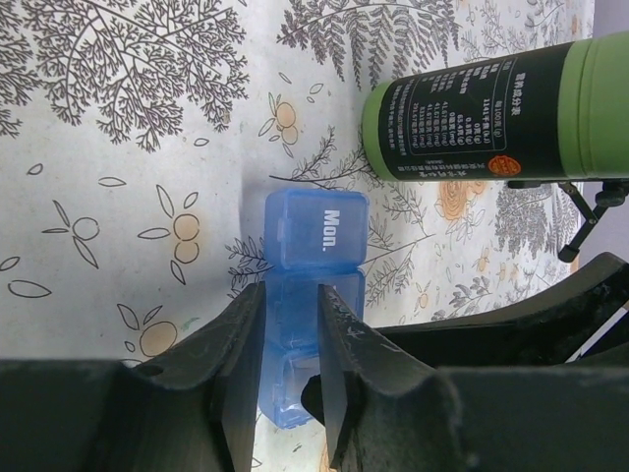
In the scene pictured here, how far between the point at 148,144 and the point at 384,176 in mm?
120

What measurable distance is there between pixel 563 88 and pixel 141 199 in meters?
0.142

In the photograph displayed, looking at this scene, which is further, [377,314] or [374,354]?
[377,314]

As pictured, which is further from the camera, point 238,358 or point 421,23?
point 421,23

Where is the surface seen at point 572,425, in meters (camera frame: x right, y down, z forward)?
(0.020, 0.014, 0.033)

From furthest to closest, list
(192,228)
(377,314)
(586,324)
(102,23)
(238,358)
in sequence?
1. (377,314)
2. (586,324)
3. (192,228)
4. (102,23)
5. (238,358)

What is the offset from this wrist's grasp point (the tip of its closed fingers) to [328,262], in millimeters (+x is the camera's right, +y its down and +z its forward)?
(14, -11, 6)

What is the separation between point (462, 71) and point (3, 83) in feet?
0.517

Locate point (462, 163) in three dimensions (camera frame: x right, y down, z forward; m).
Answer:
(0.061, -0.030, 0.177)

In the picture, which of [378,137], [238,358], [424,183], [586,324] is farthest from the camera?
[424,183]

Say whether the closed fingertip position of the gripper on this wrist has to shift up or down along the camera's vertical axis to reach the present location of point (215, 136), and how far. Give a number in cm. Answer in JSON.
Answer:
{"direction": "up", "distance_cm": 5.4}

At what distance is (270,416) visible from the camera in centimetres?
15.6

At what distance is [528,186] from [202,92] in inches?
11.73

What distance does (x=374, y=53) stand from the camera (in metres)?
0.206

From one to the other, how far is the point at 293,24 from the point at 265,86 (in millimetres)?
30

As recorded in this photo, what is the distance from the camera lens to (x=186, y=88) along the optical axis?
13.3 centimetres

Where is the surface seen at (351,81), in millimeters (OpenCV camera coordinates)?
(17, -71, 194)

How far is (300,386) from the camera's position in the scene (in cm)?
15.4

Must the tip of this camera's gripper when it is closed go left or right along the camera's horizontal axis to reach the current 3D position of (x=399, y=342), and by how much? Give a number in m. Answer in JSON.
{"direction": "right", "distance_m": 0.044}

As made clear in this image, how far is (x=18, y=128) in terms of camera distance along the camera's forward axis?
100mm

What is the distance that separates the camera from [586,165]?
0.152 metres

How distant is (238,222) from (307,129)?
5.2 centimetres

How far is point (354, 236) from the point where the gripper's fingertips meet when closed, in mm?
34

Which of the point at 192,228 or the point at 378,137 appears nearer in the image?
the point at 192,228

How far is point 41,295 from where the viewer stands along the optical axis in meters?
0.107

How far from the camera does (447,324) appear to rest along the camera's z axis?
0.565ft

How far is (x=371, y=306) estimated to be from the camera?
220 mm
